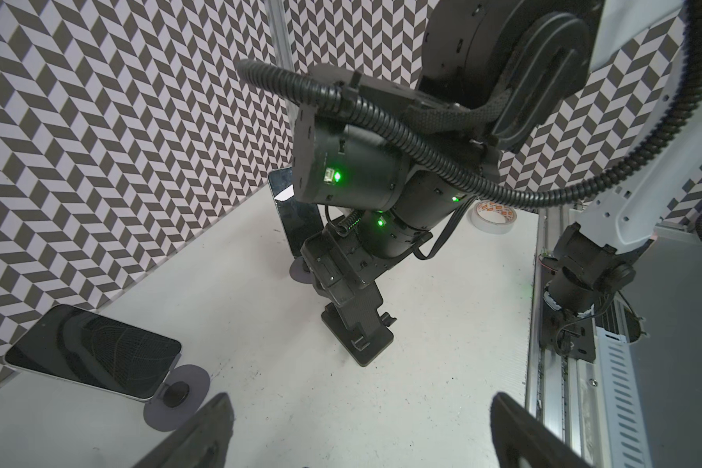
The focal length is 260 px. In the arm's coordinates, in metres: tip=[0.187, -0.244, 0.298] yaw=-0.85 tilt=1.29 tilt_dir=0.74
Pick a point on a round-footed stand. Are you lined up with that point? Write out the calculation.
Round-footed stand: pixel (172, 406)
Where the gripper would land if it went straight down: below the picture
Gap right in the picture ≈ -0.278 m
Gap up in the picture ≈ 0.103 m
Picture right, in the arm's axes = (cos(yaw), sin(yaw)) = (cos(-0.85), sin(-0.85)) = (0.660, -0.751)
Picture up, in the arm's axes = (-sin(yaw), cos(yaw)) = (0.751, 0.660)
Move = gap right × picture right + gap up × picture up = -0.278 × (0.660, -0.751) + 0.103 × (0.751, 0.660) = (-0.106, 0.277) m
Goal = tip + move = (0.187, -0.244) + (-0.106, 0.277) = (0.081, 0.033) m
Length of the move = √((-0.106)² + 0.277²) = 0.297 m
Lined up (within 0.02 m)? 0.297 ≥ 0.02, so no
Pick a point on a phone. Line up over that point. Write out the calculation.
Phone: pixel (79, 346)
Where the gripper would land if it went straight down: below the picture
Gap right in the picture ≈ -0.331 m
Gap up in the picture ≈ 0.125 m
Picture right, in the arm's axes = (cos(yaw), sin(yaw)) = (cos(-0.85), sin(-0.85)) = (0.660, -0.751)
Picture up, in the arm's axes = (-sin(yaw), cos(yaw)) = (0.751, 0.660)
Move = gap right × picture right + gap up × picture up = -0.331 × (0.660, -0.751) + 0.125 × (0.751, 0.660) = (-0.125, 0.331) m
Goal = tip + move = (0.187, -0.244) + (-0.125, 0.331) = (0.062, 0.087) m
Length of the move = √((-0.125)² + 0.331²) = 0.354 m
Lined up already (within 0.02 m)? 0.354 ≥ 0.02, so no
